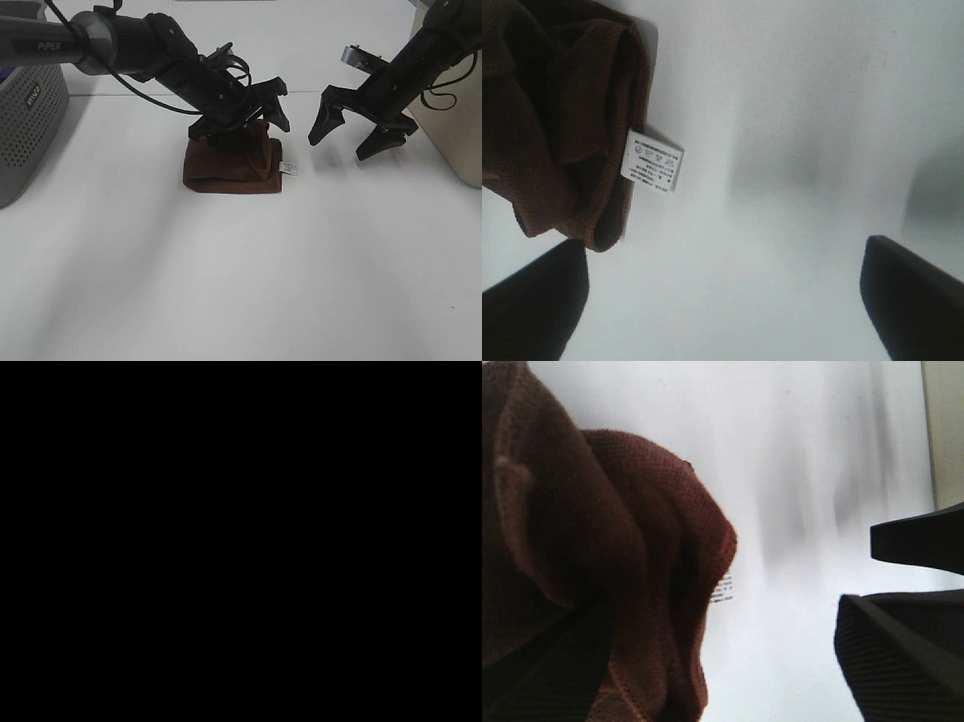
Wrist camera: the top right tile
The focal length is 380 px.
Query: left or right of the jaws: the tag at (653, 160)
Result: left
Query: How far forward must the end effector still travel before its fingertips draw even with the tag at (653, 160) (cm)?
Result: approx. 7.7 centimeters
